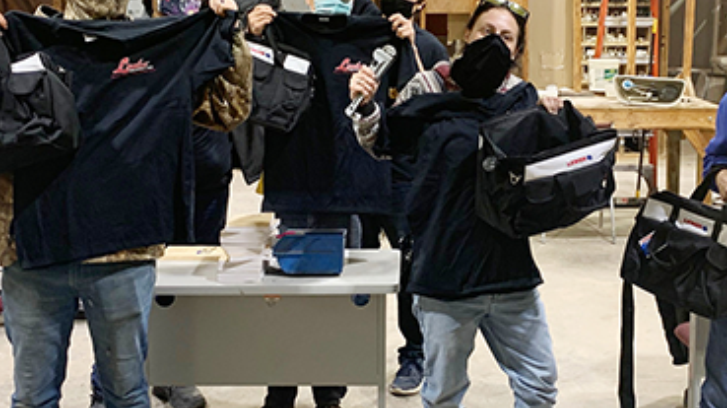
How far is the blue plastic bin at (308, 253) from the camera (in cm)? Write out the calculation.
Edge pixels: (270, 253), (345, 253)
True span ≈ 23.9 cm
Apparent span = 345 − 270 = 75 px
Focal length ≈ 890 px
Distance from the camera = focal length × true span / apparent span = 890 × 23.9 / 75 = 283.6 cm
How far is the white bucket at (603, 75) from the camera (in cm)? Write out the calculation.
Edge pixels: (603, 57), (603, 93)
True span ≈ 26.6 cm
Apparent span = 93 − 57 = 36 px
Distance from the camera = focal length × true span / apparent span = 890 × 26.6 / 36 = 657.6 cm
